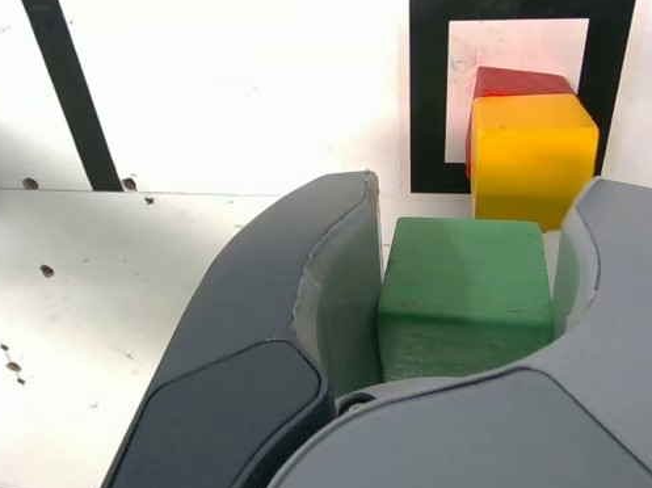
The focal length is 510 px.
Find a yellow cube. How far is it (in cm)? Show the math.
Location: (533, 151)
Endpoints: (473, 161), (594, 163)
Apparent size = sqrt((594 - 473)^2 + (163 - 161)^2) = 121 px
True size: about 4.1 cm
Depth = focal length * true size / apparent size = 510 * 4.1 / 121 = 17.3 cm
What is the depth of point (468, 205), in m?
0.279
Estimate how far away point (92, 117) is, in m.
0.278
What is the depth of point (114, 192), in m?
0.302
